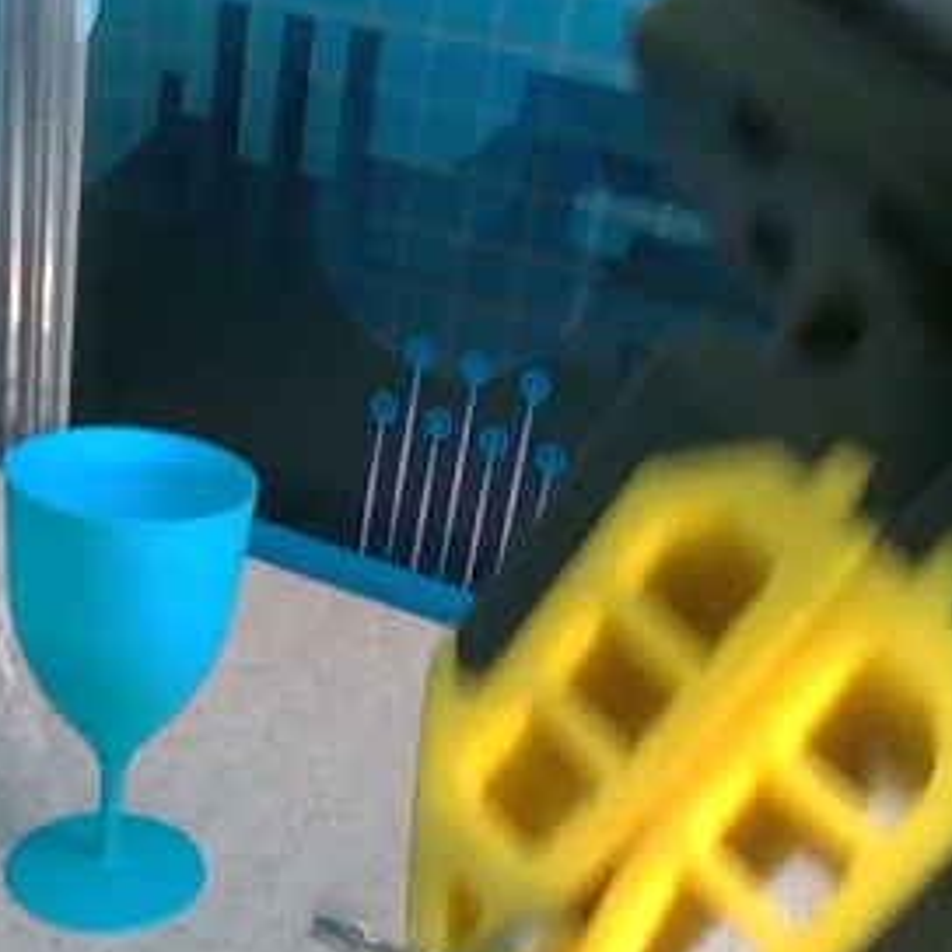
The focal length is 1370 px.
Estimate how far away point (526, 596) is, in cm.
12.0
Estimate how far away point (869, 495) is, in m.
0.11
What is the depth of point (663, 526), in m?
0.11
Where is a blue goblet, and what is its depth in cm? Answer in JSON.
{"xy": [131, 547], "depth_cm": 42.0}
